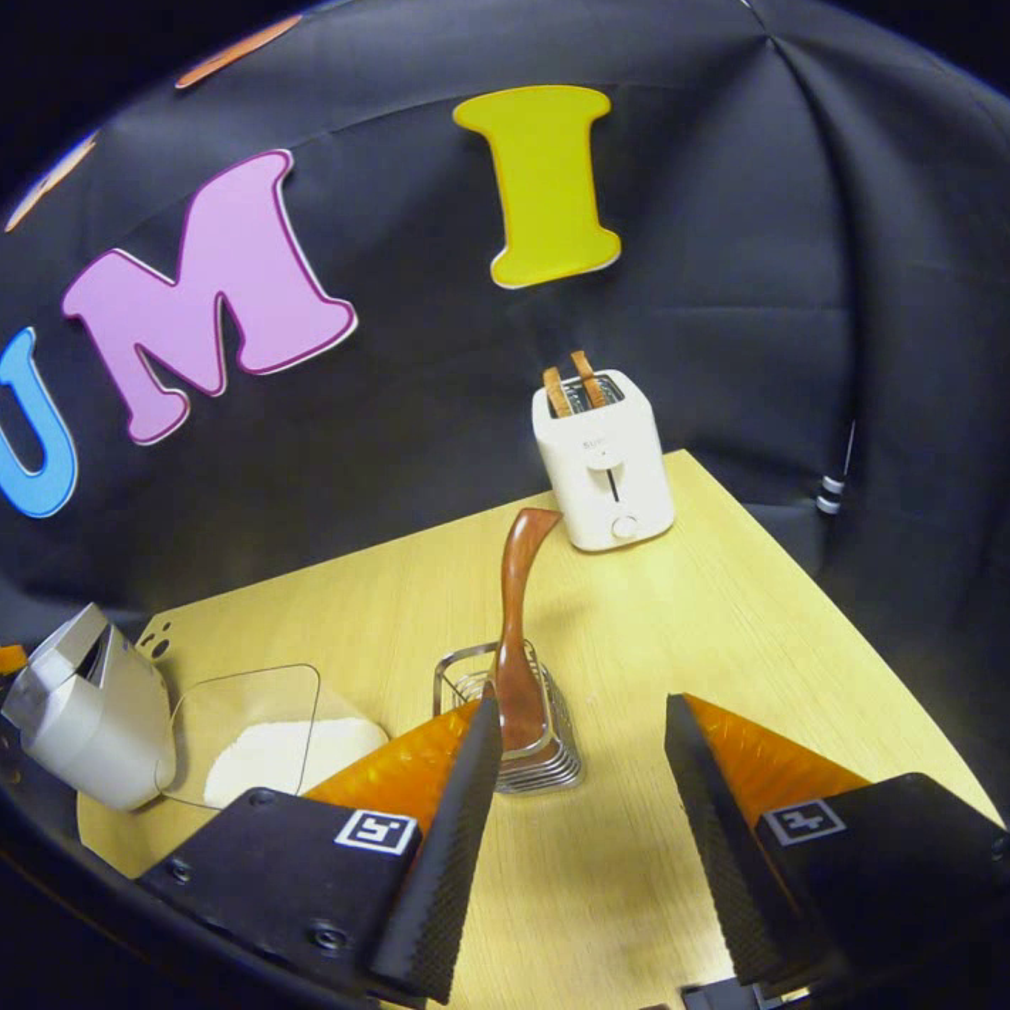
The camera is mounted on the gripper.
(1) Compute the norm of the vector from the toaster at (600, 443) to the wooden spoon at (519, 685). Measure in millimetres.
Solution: Around 266 mm.
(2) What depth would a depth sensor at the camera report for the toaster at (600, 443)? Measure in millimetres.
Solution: Around 423 mm.
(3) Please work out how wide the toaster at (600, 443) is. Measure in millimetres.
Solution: Looks like 114 mm.
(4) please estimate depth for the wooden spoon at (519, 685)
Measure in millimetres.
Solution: It's 240 mm away.
